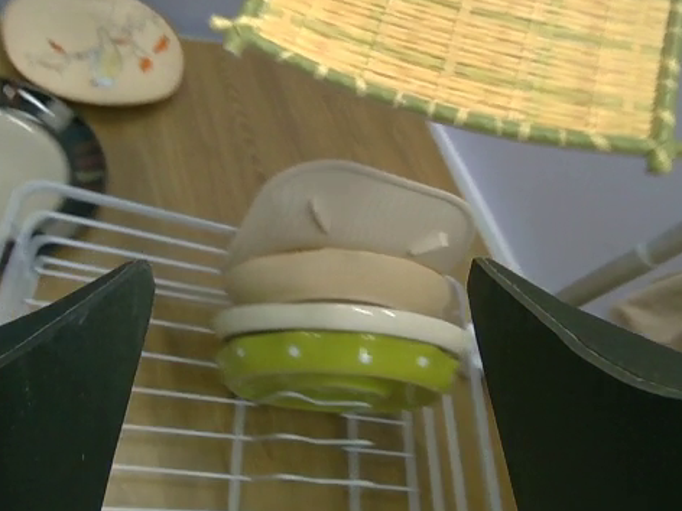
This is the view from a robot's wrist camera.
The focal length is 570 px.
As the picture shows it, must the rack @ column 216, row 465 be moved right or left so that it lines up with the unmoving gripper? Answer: right
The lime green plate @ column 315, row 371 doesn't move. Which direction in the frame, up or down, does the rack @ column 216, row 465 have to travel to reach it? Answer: up
